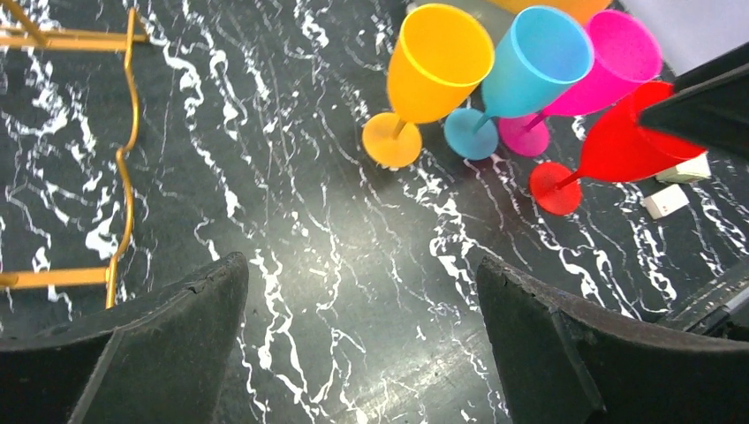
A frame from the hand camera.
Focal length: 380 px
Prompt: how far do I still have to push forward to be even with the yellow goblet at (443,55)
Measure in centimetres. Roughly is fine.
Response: 27 centimeters

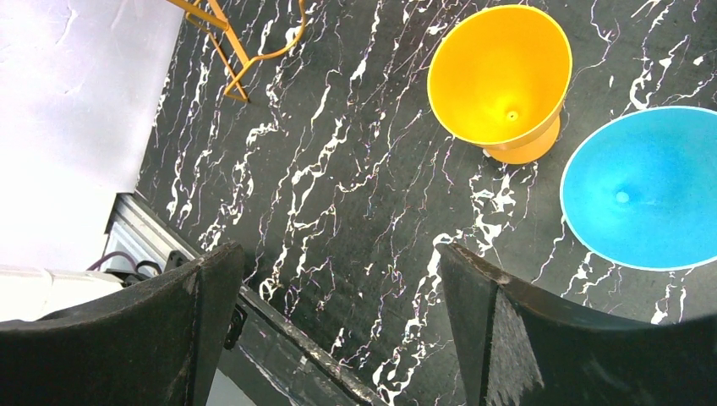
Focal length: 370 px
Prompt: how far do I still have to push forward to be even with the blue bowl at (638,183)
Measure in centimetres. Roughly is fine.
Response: 10 centimeters

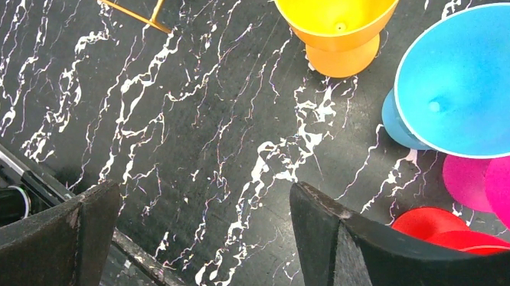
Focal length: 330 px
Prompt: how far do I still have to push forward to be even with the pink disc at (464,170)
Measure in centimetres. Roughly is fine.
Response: 10 centimeters

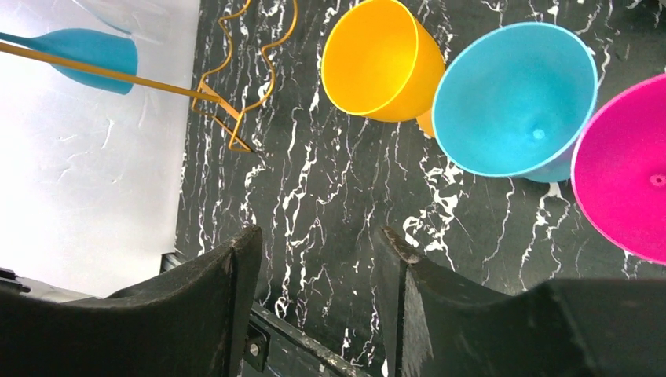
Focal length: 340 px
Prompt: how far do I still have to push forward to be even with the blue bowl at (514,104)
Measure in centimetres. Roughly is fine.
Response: 13 centimeters

